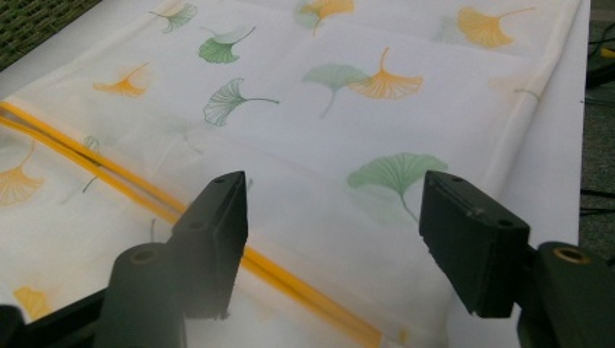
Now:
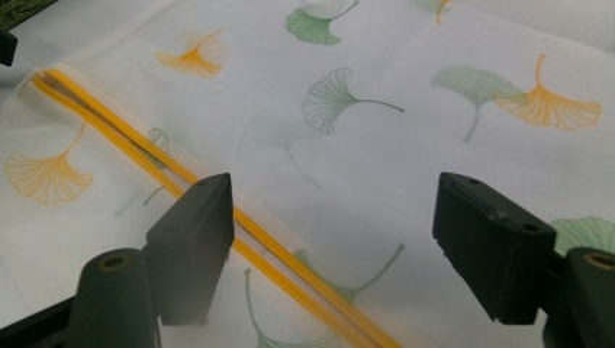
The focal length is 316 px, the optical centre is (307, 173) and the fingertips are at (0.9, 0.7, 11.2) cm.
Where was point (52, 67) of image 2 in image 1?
[3, 100]
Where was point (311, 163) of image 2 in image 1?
[206, 148]
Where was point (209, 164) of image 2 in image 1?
[131, 157]
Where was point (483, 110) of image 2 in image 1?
[338, 93]
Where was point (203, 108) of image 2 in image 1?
[128, 118]
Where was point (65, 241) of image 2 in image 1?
[23, 229]
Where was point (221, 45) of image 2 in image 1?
[147, 74]
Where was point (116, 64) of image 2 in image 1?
[58, 94]
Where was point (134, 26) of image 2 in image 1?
[76, 66]
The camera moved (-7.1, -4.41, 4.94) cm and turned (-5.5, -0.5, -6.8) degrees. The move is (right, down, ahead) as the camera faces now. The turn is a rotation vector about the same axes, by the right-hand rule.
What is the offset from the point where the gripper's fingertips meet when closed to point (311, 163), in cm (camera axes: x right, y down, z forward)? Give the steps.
Same point in image 1: (206, 148)
Lens distortion: small
Corrected for the turn = (206, 148) rotated by (5.5, 0.5, 6.8) degrees = (213, 105)
Disparity in x = 213 - 311 = -98 px
Pixels from centre = 213 - 307 = -94 px
Depth = (focal length * move right - pixels from centre * move ahead) / disparity = (316 * (-7.1) - (-94) * 4.94) / (-98) = (-2243.6 - (-464.36)) / (-98) = -1779.24 / (-98) = 18.2 cm
Right of the camera = (x - centre x) * depth / focal length = (311 - 307) * 18.2 / 316 = 0.2 cm
Down from the camera = (y - centre y) * depth / focal length = (163 - 173) * 18.2 / 316 = -0.6 cm
From the fingertips = (right, down, depth) - fingertips = (0.2, -0.6, 18.2) - (0.9, 0.7, 11.2) = (-0.7, -1.3, 7.0) cm
Is that point where the fingertips would close? no
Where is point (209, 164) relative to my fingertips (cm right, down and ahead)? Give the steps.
Same point in image 1: (131, 157)
Lens distortion: small
Corrected for the turn = (131, 157) rotated by (5.5, 0.5, 6.8) degrees = (137, 106)
Disparity in x = 137 - 209 = -72 px
Pixels from centre = 137 - 307 = -170 px
Depth = (focal length * move right - pixels from centre * move ahead) / disparity = (316 * (-7.1) - (-170) * 4.94) / (-72) = (-2243.6 - (-839.8)) / (-72) = -1403.8 / (-72) = 19.5 cm
Right of the camera = (x - centre x) * depth / focal length = (209 - 307) * 19.5 / 316 = -6.0 cm
Down from the camera = (y - centre y) * depth / focal length = (164 - 173) * 19.5 / 316 = -0.6 cm
From the fingertips = (right, down, depth) - fingertips = (-6.0, -0.6, 19.5) - (0.9, 0.7, 11.2) = (-6.9, -1.3, 8.3) cm
Is that point where the fingertips would close? no
